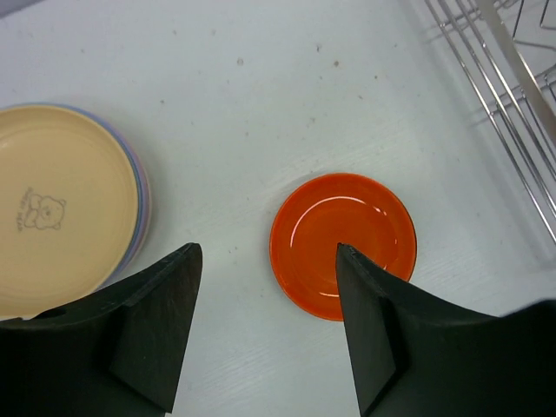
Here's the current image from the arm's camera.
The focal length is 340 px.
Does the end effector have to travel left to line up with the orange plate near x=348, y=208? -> no
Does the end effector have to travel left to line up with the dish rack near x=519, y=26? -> no
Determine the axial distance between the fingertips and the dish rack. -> 32.3 cm
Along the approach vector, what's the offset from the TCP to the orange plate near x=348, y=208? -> 15.1 cm
